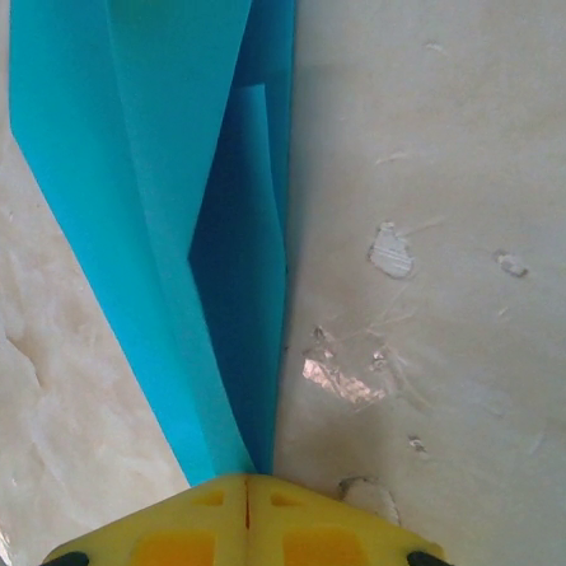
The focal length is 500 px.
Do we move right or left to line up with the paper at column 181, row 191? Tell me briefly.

Confirmed: left.

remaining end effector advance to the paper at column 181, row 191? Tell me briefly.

About 1.6cm, forward only.

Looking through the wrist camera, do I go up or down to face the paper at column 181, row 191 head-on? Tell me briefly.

Up, in the camera frame.

